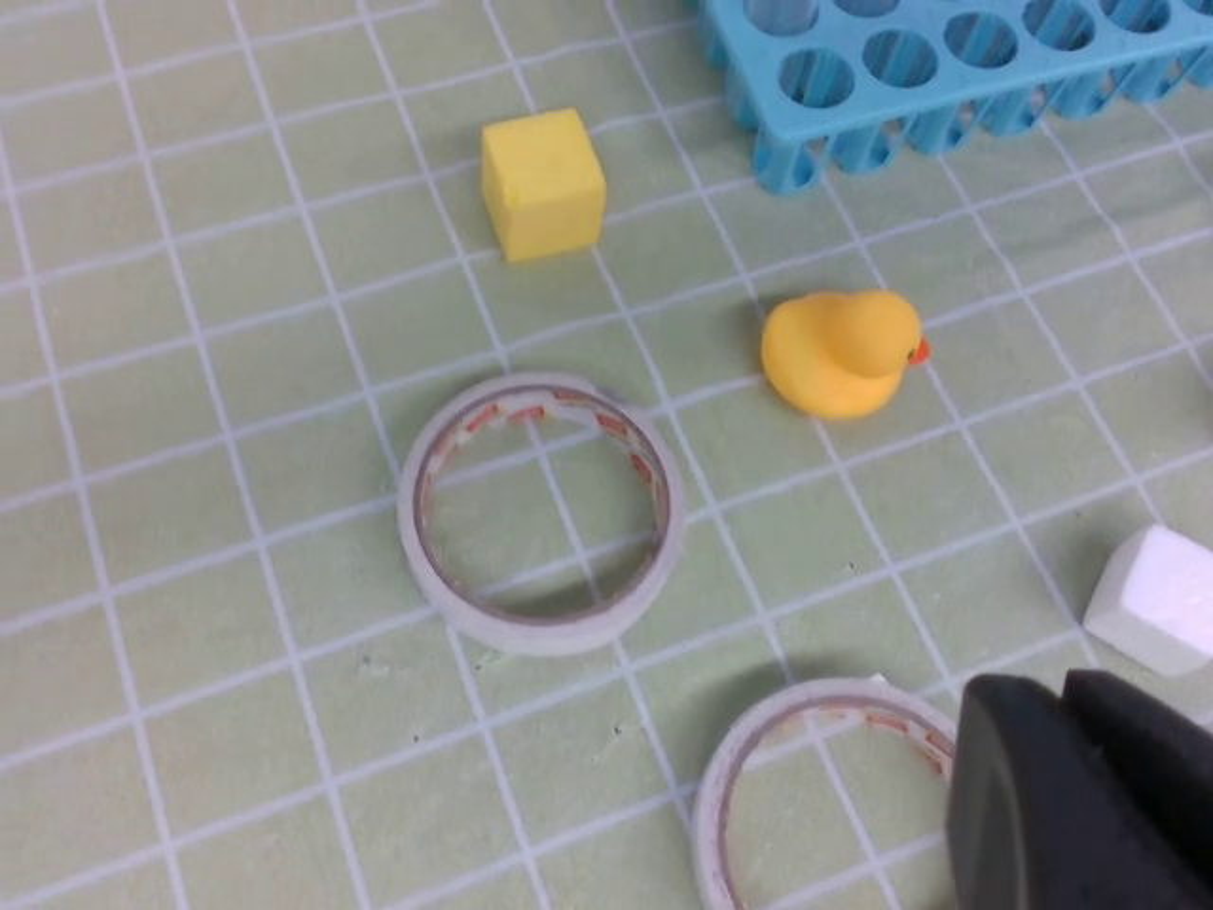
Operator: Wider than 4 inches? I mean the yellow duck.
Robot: Nope.
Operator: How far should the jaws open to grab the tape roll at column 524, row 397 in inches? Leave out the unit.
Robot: 3.7
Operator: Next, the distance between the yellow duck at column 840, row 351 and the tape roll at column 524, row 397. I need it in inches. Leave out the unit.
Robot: 4.4
